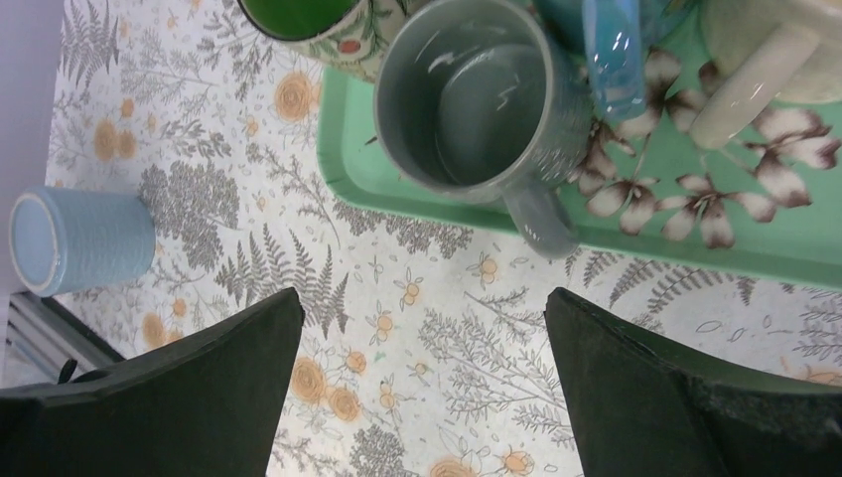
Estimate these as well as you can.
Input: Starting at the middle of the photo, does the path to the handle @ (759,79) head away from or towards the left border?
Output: away from
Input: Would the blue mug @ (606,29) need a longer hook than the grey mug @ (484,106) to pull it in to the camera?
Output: no
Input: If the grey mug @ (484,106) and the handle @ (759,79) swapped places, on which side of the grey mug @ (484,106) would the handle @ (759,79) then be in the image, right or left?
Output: left
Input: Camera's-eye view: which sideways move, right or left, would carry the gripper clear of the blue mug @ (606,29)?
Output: left
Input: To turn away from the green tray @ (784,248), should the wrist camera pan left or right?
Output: left
